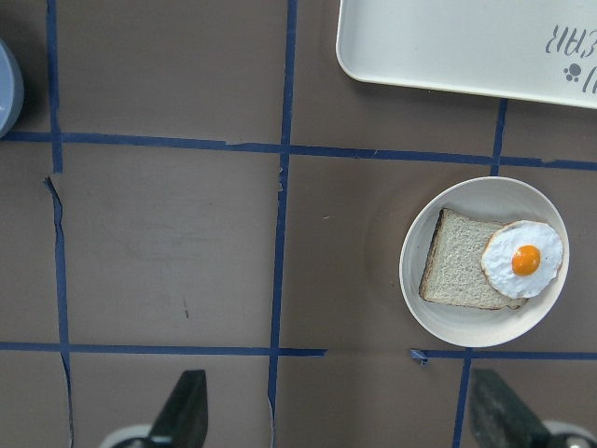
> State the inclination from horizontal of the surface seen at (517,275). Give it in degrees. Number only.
16
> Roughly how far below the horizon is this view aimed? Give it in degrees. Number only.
79
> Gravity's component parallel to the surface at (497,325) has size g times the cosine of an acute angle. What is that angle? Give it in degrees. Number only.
55
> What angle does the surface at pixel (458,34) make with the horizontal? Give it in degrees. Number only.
0
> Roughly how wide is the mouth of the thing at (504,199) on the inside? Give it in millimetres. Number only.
189
